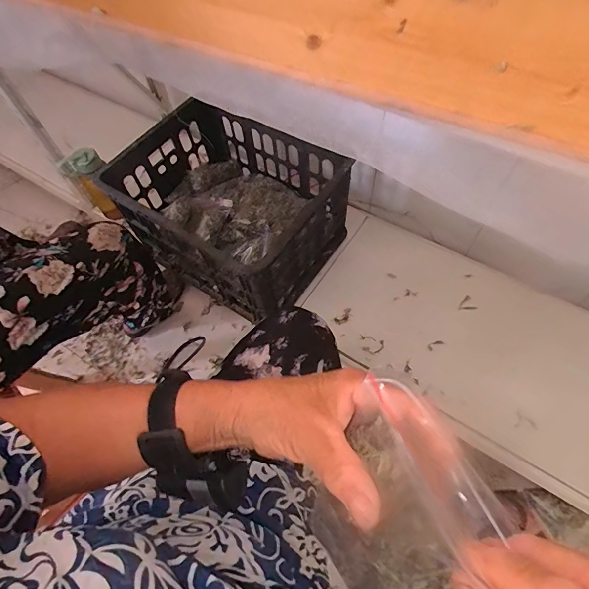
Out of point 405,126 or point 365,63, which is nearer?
point 365,63

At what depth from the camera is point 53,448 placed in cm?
26.7

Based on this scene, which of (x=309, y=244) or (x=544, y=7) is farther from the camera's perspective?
(x=309, y=244)

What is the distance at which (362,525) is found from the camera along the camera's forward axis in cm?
19.1

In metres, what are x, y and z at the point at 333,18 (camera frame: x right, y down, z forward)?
(0.023, -0.160, 0.223)

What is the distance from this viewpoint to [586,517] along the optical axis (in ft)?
2.34

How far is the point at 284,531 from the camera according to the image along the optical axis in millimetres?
378

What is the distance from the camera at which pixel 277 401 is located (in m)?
0.24

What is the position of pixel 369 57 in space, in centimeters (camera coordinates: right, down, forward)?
(4.5, -14.3, 23.1)

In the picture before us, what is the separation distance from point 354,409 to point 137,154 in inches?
36.79

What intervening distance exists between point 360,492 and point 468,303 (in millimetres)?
801

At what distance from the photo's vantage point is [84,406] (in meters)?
0.28

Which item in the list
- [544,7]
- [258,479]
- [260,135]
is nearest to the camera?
[544,7]

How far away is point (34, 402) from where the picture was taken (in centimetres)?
28.6

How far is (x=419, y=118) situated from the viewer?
0.25 metres

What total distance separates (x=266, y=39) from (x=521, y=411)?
78.1cm

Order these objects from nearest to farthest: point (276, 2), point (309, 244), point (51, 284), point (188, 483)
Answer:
point (276, 2)
point (188, 483)
point (51, 284)
point (309, 244)

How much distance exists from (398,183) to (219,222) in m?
0.47

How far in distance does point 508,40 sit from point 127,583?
33.4 cm

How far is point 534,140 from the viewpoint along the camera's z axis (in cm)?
21.9

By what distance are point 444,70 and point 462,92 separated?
0.02 m

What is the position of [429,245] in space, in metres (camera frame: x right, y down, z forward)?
(0.360, -0.131, 1.028)

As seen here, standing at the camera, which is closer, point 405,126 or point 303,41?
point 303,41
